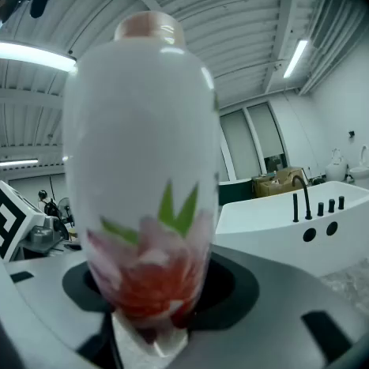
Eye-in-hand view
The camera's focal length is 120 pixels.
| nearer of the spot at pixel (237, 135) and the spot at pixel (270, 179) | the spot at pixel (270, 179) |
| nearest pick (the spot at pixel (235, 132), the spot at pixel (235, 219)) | the spot at pixel (235, 219) |
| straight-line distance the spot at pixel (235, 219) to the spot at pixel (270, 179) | 2.26 m |
